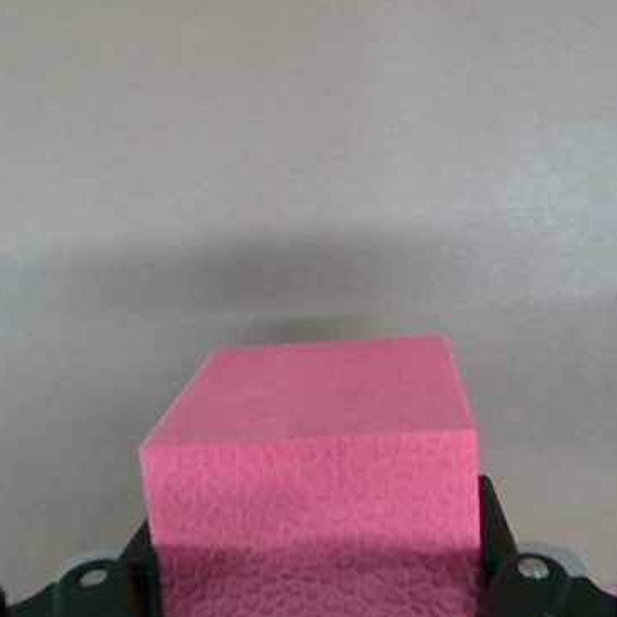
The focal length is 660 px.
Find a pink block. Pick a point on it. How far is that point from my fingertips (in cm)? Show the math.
Where the fingertips would meet: pixel (332, 500), depth ≈ 16.4 cm
Pink block: pixel (309, 470), depth ≈ 12.0 cm
Ahead = object depth - fingertip depth = 12.0 - 16.4 = -4.4 cm
Right of the fingertips ≈ -0.1 cm
Down from the fingertips ≈ -2.2 cm
Straight-line distance = √(ahead² + right² + down²) = √((-4.4)² + (-0.1)² + (-2.2)²) = 4.9 cm
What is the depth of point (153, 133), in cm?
28.8
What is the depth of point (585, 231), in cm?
27.3
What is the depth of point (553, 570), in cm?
11.2
